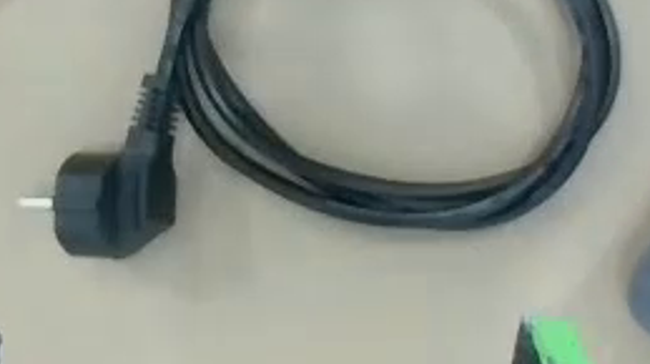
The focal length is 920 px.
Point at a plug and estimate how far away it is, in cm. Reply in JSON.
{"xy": [114, 202], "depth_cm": 30.0}
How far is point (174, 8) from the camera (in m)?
0.31
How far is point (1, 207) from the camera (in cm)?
32.9
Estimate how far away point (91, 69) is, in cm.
32.9
